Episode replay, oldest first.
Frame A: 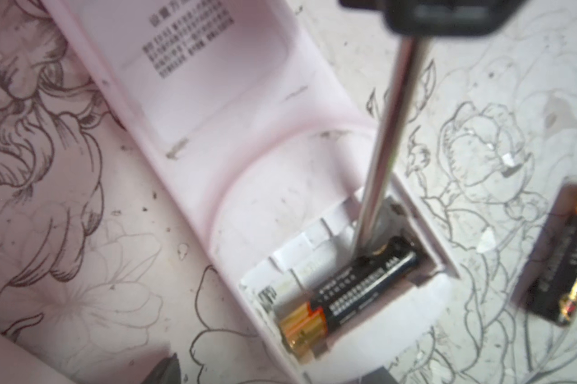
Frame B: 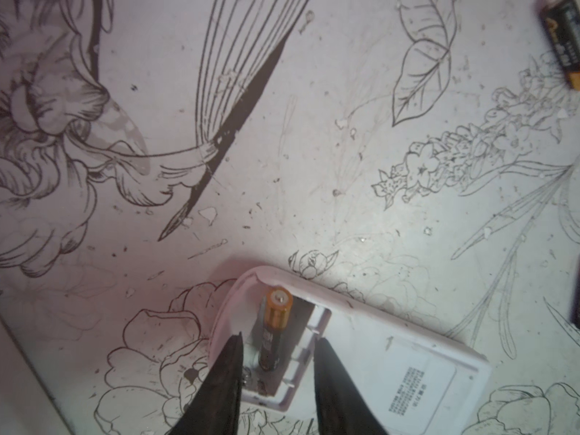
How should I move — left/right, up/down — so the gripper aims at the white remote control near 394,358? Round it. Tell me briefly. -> 6 cm to the right and 3 cm down, roughly.
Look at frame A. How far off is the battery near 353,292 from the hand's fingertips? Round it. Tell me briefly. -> The battery near 353,292 is 4 cm away.
